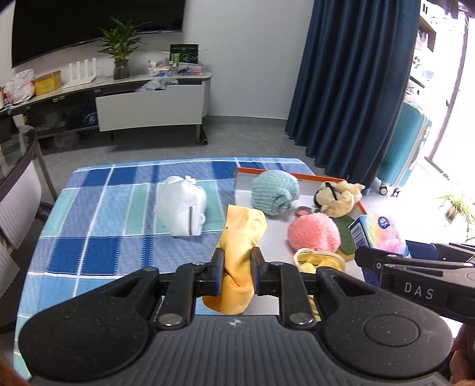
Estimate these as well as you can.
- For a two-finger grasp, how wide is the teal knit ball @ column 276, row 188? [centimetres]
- 7.7 cm
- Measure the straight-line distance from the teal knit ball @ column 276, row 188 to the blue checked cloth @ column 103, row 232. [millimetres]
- 283 mm
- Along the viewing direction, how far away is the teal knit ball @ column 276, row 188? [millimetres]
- 339 mm
